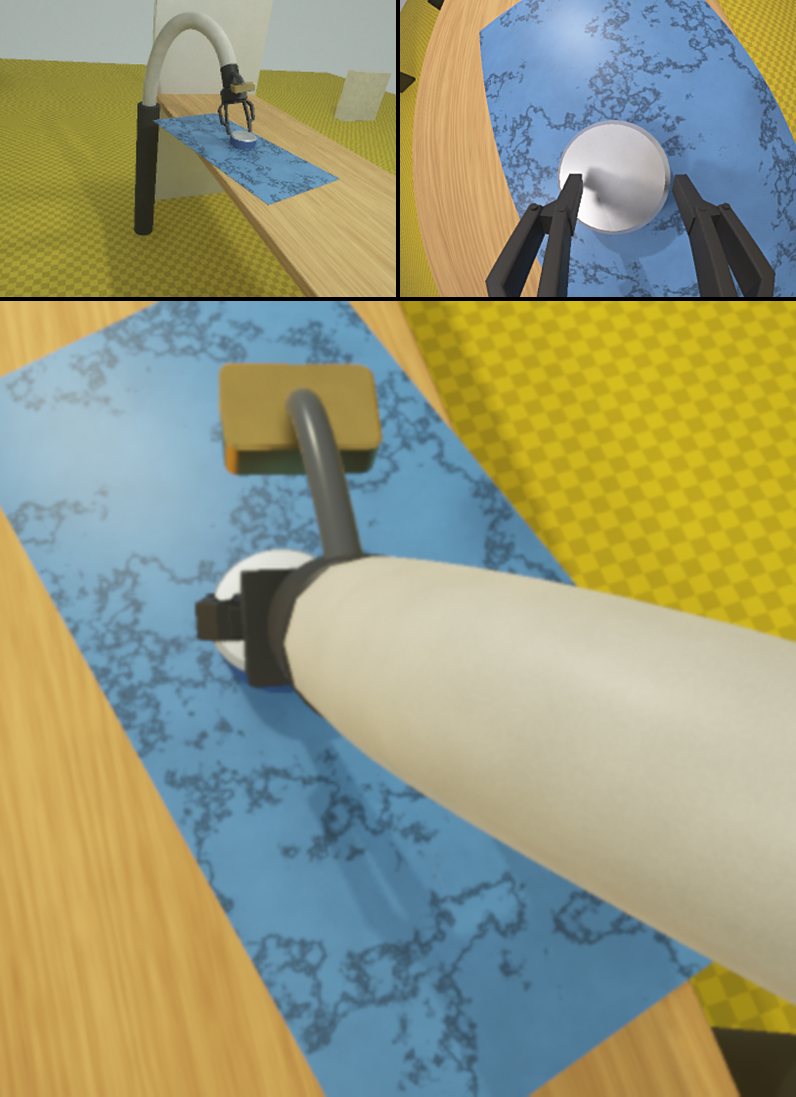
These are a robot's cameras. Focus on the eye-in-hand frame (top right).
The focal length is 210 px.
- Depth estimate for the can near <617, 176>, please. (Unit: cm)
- about 14.2 centimeters
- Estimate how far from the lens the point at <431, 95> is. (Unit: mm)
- about 277 millimeters
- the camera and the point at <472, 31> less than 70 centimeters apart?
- yes
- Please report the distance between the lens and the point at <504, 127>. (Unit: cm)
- about 21.5 centimeters
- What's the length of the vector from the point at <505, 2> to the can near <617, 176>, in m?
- about 0.321 meters
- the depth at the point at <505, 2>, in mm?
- about 250 millimeters
